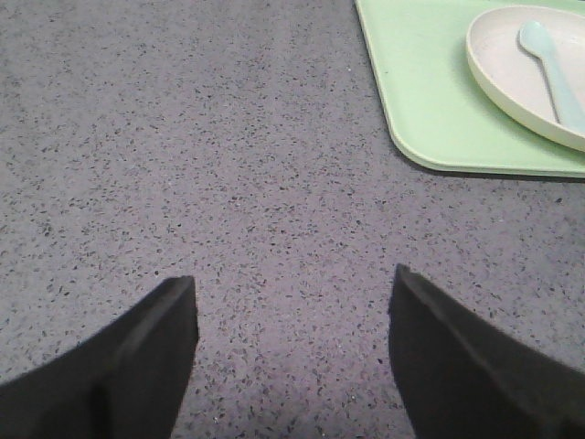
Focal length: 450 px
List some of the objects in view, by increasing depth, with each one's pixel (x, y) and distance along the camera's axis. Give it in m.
green cutting board: [437, 114]; 0.352 m
white plate: [514, 80]; 0.393 m
light blue spoon: [534, 37]; 0.426 m

